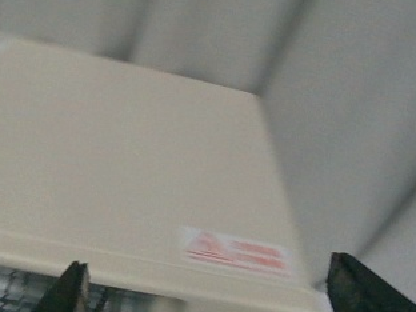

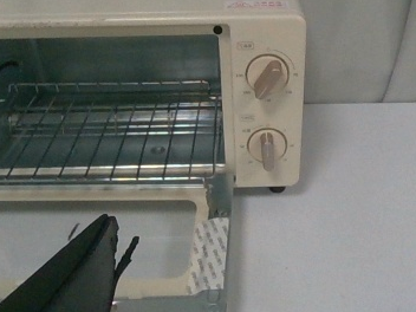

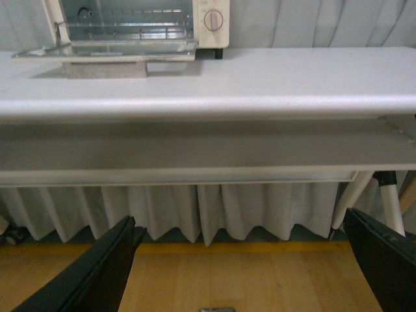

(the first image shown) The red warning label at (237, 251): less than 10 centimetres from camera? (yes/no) no
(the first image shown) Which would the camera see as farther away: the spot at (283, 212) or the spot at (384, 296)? the spot at (283, 212)
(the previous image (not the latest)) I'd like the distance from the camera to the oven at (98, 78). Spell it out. fifty-five centimetres
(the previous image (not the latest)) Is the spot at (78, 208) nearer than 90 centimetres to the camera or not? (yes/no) yes
